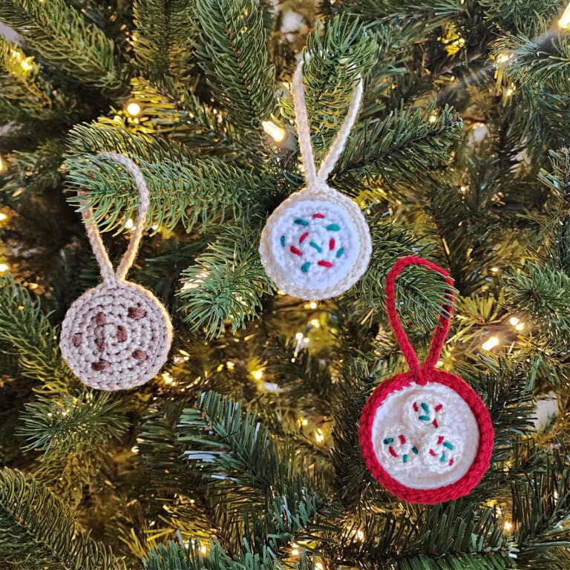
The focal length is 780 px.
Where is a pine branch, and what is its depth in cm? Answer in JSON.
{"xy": [162, 178], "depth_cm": 42.7}
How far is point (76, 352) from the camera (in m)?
0.450
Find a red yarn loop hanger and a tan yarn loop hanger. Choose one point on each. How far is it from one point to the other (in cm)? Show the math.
Red yarn loop hanger: at (399, 328), depth ≈ 43.0 cm
Tan yarn loop hanger: at (306, 130), depth ≈ 42.7 cm
Difference in the image plane ≈ 12.1 cm
Depth difference = 43.0 - 42.7 = 0.3 cm
Straight-line distance = sqrt(difference in the image plane^2 + depth difference^2) = sqrt(12.1^2 + 0.3^2) = 12.1 cm
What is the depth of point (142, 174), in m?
0.422
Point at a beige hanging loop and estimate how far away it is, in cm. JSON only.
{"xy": [136, 232], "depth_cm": 44.7}
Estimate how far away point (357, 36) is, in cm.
40.9
